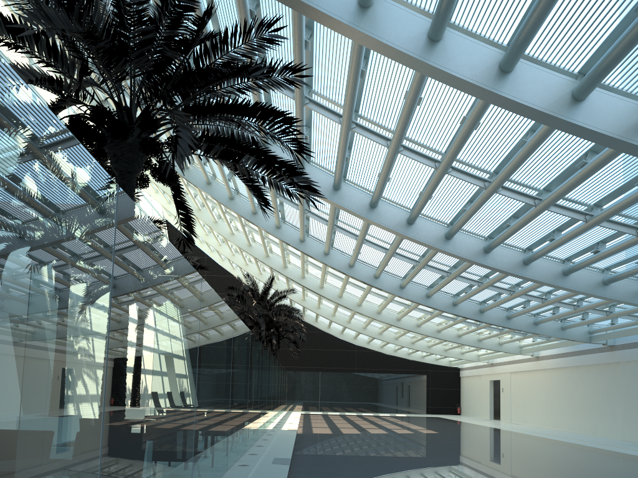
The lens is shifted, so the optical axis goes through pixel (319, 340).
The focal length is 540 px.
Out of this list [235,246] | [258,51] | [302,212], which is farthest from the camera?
[235,246]

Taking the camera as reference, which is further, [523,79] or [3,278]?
[523,79]

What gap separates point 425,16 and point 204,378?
5336 mm

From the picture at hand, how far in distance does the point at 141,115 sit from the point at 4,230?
5.28 meters

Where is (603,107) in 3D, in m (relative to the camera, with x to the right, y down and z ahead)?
(3.48, -2.84, 6.64)

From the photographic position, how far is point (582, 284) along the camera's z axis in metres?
12.7

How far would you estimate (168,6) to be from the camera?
22.8ft

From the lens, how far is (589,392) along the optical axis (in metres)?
20.4

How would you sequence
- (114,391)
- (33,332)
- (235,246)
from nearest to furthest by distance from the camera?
(33,332) < (114,391) < (235,246)

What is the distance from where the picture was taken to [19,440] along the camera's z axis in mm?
2387

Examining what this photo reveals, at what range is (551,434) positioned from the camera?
66.5 ft

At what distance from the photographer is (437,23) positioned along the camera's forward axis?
6375 mm

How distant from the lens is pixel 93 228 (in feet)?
10.3

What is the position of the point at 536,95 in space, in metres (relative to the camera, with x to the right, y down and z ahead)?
(2.65, -2.99, 6.64)

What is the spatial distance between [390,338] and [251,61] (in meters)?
24.6

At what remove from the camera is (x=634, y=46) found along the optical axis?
221 inches

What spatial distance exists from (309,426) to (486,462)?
11.2 m

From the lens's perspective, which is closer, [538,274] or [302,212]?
[538,274]

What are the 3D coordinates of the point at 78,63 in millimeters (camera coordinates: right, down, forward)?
(-2822, -3240, 6366)

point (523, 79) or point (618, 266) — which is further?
point (618, 266)

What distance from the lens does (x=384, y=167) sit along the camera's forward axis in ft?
34.5

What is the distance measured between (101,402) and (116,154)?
15.3 ft

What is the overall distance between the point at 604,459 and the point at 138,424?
11975 millimetres
